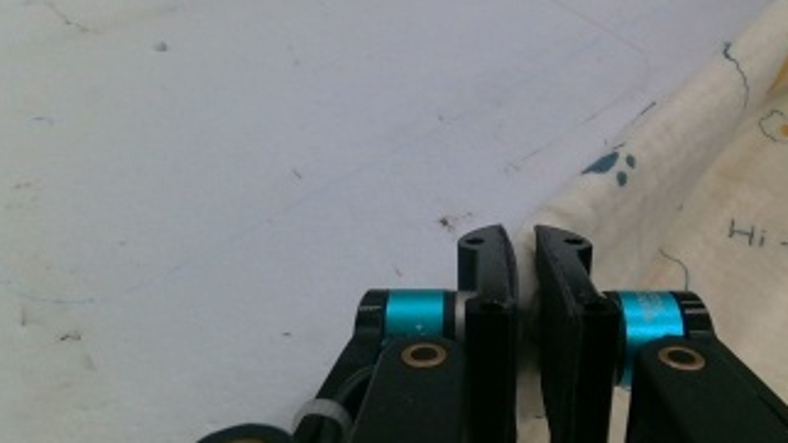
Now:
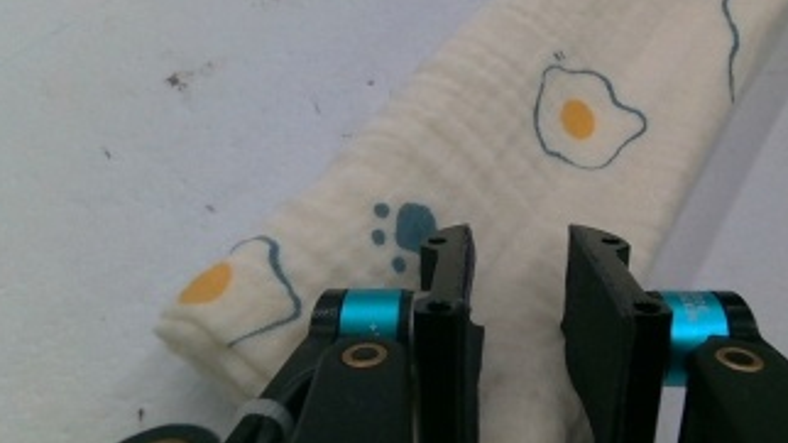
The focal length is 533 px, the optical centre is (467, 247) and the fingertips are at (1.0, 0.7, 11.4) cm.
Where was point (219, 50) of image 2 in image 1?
[476, 203]
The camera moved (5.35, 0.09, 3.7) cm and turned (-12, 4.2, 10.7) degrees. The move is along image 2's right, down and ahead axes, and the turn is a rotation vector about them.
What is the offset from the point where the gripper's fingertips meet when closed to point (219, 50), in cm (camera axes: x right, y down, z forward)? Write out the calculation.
Match in image 1: (476, 203)
Lens distortion: small
With the camera's turn undone = (476, 203) rotated by (12, -4.2, -10.7) degrees = (417, 90)
Disparity in x = 417 - 219 = 198 px
Pixels from centre = 417 - 467 = -50 px
Depth = (focal length · move right - pixels from centre · move ahead) / disparity = (533 · 5.35 - (-50) · 3.7) / 198 = (2851.55 - (-185)) / 198 = 3036.55 / 198 = 15.3 cm
Right of the camera = (x - centre x) · depth / focal length = (219 - 467) · 15.3 / 533 = -7.1 cm
Down from the camera = (y - centre y) · depth / focal length = (50 - 247) · 15.3 / 533 = -5.7 cm
From the fingertips = (right, down, depth) - fingertips = (-7.1, -5.7, 15.3) - (1.0, 0.7, 11.4) = (-8.1, -6.4, 3.9) cm
If I closed now, would that point be between the fingertips? no
